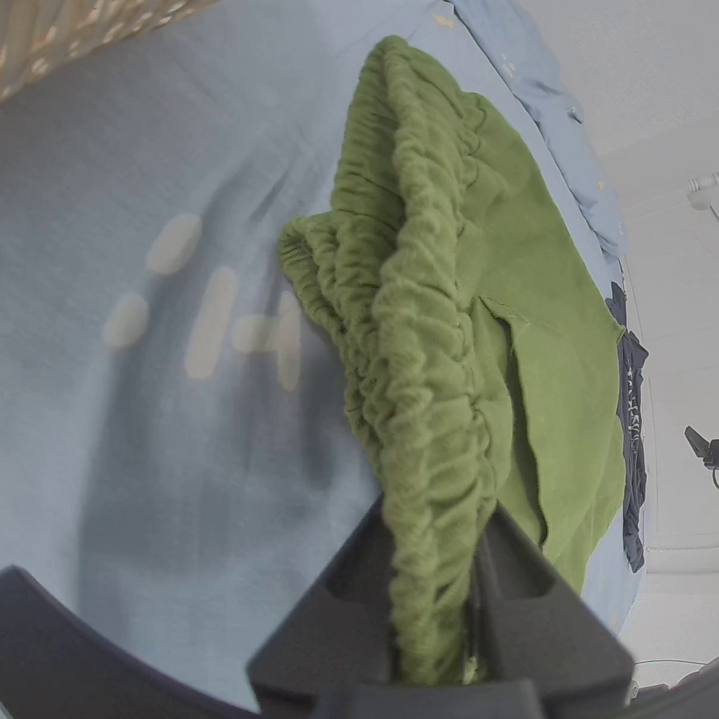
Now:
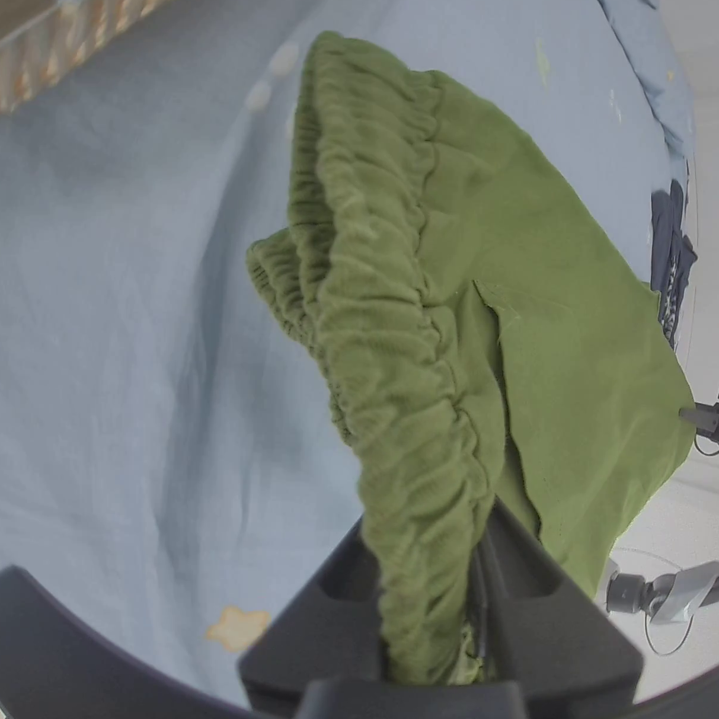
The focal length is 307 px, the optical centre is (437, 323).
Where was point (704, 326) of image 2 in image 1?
[665, 415]
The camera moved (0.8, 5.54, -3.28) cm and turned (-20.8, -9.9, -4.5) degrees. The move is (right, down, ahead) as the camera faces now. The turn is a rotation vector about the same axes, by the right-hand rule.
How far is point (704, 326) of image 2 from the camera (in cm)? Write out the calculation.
Match in image 1: (665, 415)
Lens distortion: too large to triangulate
Depth by eye ≈ 76.5 cm
